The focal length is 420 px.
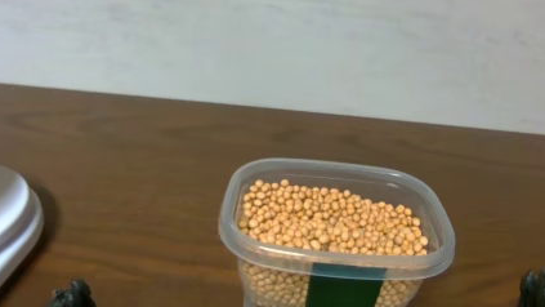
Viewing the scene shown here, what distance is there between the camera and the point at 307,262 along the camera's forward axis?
0.814ft

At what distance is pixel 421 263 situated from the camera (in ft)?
0.818

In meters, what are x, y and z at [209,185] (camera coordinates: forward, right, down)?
(0.434, -0.064, 0.033)

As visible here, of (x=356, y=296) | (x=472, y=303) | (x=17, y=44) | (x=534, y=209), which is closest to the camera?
(x=356, y=296)

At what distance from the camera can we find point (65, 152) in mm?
482

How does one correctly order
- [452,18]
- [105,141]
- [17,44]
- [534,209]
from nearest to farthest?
[534,209] < [105,141] < [452,18] < [17,44]

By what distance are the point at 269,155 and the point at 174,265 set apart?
199 millimetres

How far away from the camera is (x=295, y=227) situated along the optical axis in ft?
0.958

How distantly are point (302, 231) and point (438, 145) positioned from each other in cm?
33.3

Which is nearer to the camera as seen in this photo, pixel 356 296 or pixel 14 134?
pixel 356 296

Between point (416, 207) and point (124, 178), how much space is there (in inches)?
11.42

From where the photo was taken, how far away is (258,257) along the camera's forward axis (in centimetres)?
25.3

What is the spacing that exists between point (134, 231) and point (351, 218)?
0.188 m

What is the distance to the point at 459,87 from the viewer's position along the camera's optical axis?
0.596m

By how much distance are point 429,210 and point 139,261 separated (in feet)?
0.751

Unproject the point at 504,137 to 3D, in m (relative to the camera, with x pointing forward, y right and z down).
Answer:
(0.579, 0.334, -0.023)

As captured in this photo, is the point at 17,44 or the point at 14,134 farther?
the point at 17,44

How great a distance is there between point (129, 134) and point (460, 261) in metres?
0.399

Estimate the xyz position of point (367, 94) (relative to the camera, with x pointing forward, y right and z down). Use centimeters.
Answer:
(60.8, 14.1, -8.5)

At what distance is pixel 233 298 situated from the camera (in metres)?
0.303

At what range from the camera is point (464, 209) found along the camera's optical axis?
41.4 cm

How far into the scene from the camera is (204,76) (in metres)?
0.606

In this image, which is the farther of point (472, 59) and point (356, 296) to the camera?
point (472, 59)
